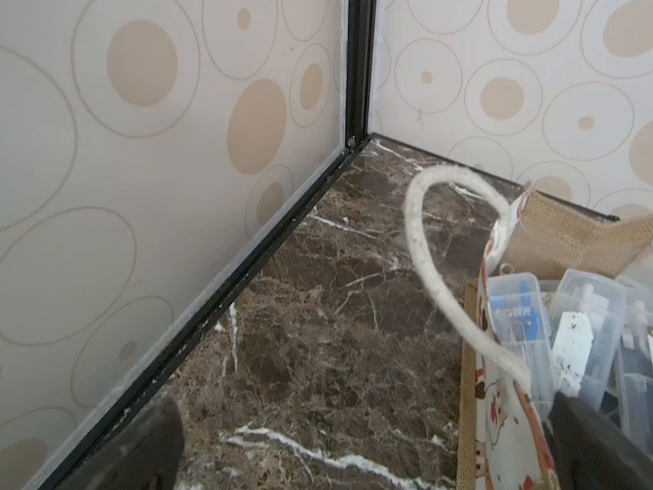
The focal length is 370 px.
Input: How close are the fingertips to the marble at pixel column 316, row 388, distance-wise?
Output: 25.5 centimeters, roughly.
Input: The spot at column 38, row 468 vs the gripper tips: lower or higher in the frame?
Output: The spot at column 38, row 468 is lower in the frame.
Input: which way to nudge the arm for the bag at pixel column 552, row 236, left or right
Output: The answer is right.
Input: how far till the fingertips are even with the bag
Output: About 20.5 centimeters along the axis.
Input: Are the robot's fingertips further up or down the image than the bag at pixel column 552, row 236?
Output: The robot's fingertips are further down in the image.
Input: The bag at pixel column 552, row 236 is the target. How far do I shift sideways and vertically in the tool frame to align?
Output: To center the bag at pixel column 552, row 236 on the tool axis, the gripper moves 15.5 centimeters right and 6.9 centimeters down.
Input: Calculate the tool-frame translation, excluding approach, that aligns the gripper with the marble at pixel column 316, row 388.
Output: The gripper should go 4.3 centimeters left and 19.1 centimeters down.
